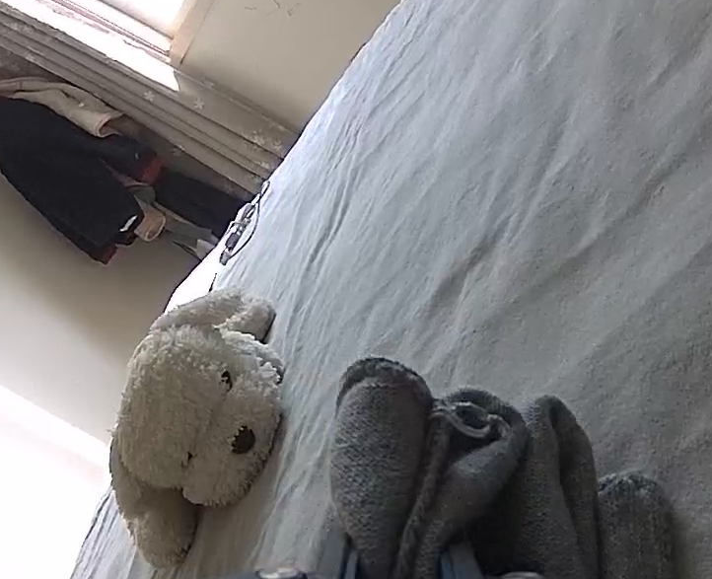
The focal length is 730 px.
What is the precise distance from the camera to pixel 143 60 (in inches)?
94.25

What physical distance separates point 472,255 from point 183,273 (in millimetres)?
2459

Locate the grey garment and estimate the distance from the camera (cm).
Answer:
(466, 462), 11.8 cm

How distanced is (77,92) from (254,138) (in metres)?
0.661

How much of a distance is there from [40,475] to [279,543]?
1.852m

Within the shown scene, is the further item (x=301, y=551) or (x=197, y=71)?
(x=197, y=71)

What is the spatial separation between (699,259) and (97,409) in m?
2.238

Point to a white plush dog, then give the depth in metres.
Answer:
[200, 422], 0.495 metres

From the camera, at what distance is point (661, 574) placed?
0.435 feet

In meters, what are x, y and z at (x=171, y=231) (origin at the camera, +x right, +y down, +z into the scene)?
(-0.681, -0.222, 2.653)

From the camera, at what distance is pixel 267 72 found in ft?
8.072

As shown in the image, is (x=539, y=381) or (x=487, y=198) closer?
(x=539, y=381)

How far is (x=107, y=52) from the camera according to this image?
91.44 inches

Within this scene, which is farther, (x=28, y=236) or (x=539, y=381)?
(x=28, y=236)

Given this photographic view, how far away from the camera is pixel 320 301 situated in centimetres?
59.0

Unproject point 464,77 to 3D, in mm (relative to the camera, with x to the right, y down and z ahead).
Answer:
(85, -170, 566)

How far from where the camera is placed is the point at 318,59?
7.872 feet

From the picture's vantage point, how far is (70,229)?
243.7 centimetres

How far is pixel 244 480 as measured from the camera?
1.634 ft
